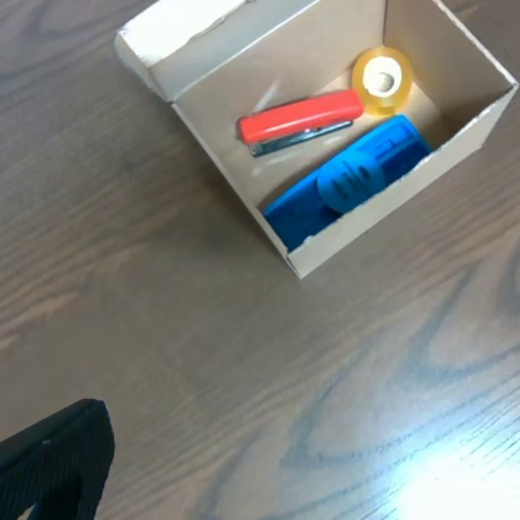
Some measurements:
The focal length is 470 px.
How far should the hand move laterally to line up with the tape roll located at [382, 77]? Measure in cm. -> 5.1cm to the right
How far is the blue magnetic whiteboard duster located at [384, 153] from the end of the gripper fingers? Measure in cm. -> 31.0cm
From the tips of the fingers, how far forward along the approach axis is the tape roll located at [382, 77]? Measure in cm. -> 35.9cm
